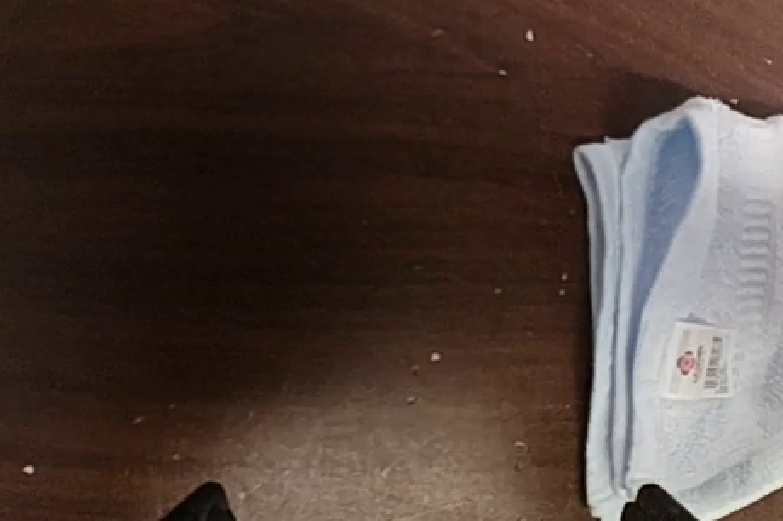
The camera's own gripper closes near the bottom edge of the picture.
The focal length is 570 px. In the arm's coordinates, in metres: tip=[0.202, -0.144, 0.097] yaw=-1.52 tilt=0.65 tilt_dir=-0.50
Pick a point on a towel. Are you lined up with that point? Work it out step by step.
Towel: at (763, 281)
Spot straight below the gripper: (328, 416)
Offset right in the picture ≈ 0.187 m
Offset up in the picture ≈ 0.042 m
Picture right, in the arm's axes = (cos(yaw), sin(yaw)) = (cos(-1.52), sin(-1.52)) = (0.051, -0.999)
Picture up, in the arm's axes = (-sin(yaw), cos(yaw)) = (0.999, 0.051)
Move = offset right × picture right + offset up × picture up = 0.187 × (0.051, -0.999) + 0.042 × (0.999, 0.051) = (0.051, -0.185) m
New position = tip + move = (0.202, -0.144) + (0.051, -0.185) = (0.253, -0.329) m
Distance to move = √(0.051² + (-0.185)²) = 0.192 m
Lined up (within 0.02 m)? 0.192 ≥ 0.02, so no
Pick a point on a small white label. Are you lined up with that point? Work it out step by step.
Small white label: at (700, 349)
Spot straight below the gripper: (328, 416)
Offset right in the picture ≈ 0.144 m
Offset up in the picture ≈ 0.015 m
Picture right, in the arm's axes = (cos(yaw), sin(yaw)) = (cos(-1.52), sin(-1.52)) = (0.051, -0.999)
Picture up, in the arm's axes = (-sin(yaw), cos(yaw)) = (0.999, 0.051)
Move = offset right × picture right + offset up × picture up = 0.144 × (0.051, -0.999) + 0.015 × (0.999, 0.051) = (0.022, -0.143) m
New position = tip + move = (0.202, -0.144) + (0.022, -0.143) = (0.224, -0.287) m
Distance to move = √(0.022² + (-0.143)²) = 0.145 m
Lined up (within 0.02 m)? 0.145 ≥ 0.02, so no
